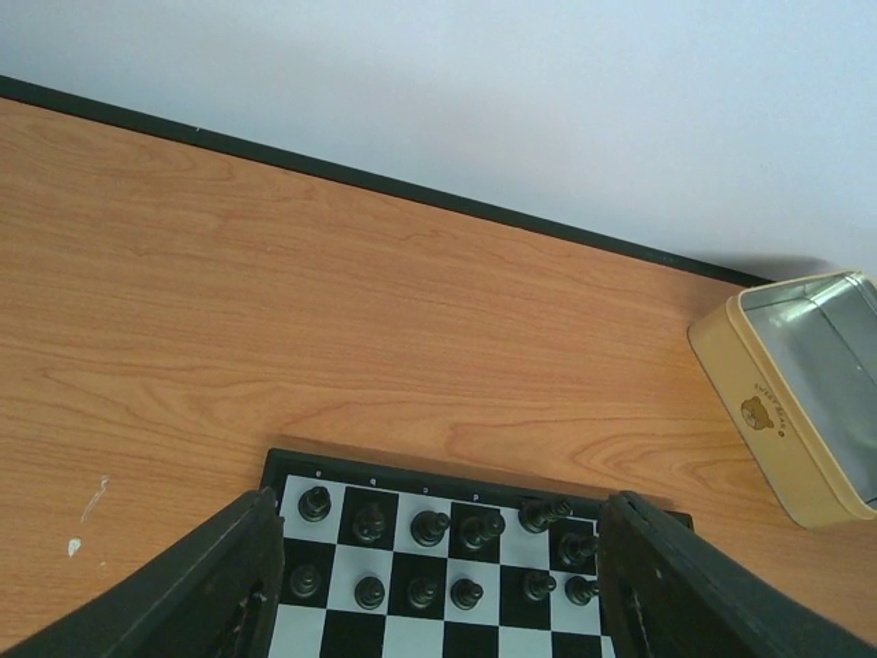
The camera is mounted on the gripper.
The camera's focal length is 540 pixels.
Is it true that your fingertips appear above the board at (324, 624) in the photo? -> yes
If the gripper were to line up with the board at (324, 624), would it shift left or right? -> left
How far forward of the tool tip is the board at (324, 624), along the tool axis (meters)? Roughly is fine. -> 0.11
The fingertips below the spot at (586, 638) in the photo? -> no
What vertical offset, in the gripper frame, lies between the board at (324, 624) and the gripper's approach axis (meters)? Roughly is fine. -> down: 0.18
